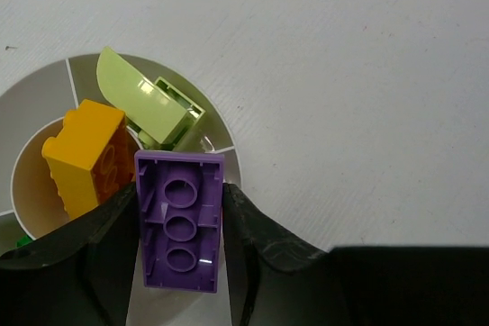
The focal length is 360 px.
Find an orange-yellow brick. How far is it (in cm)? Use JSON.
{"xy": [87, 156], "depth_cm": 13.3}
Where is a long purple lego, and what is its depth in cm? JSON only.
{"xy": [179, 185], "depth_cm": 14.0}
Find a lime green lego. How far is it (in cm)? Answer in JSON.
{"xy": [161, 113], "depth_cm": 15.7}
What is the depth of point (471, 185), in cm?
26.7
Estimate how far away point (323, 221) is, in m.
0.26
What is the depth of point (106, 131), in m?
0.14
